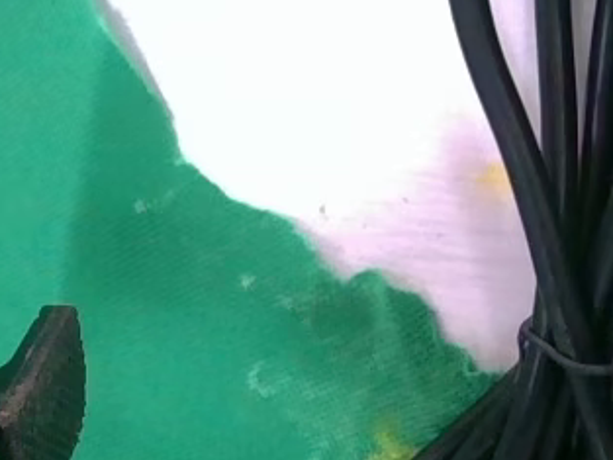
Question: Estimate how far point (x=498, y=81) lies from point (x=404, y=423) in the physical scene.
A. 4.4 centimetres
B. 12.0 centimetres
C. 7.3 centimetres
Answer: C. 7.3 centimetres

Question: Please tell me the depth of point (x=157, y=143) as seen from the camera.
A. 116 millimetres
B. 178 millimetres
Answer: B. 178 millimetres

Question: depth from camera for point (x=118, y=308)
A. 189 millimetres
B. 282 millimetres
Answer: A. 189 millimetres

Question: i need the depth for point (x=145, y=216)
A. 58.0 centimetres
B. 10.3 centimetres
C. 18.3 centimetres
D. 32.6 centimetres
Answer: C. 18.3 centimetres

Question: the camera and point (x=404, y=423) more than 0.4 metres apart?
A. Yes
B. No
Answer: B. No

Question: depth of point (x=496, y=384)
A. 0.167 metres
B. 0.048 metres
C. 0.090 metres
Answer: A. 0.167 metres

